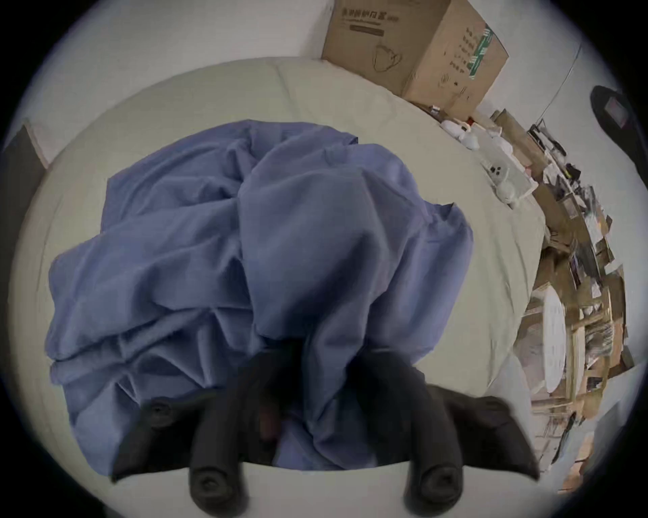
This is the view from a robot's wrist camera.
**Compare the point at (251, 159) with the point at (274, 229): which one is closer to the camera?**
The point at (274, 229).

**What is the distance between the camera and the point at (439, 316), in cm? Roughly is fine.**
13 cm.

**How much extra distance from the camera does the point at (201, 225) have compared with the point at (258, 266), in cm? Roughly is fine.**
2 cm.

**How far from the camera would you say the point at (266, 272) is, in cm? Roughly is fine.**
9 cm.

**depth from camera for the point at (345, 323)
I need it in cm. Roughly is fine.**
9 cm.

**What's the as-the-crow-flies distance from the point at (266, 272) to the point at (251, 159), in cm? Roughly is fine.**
13 cm.

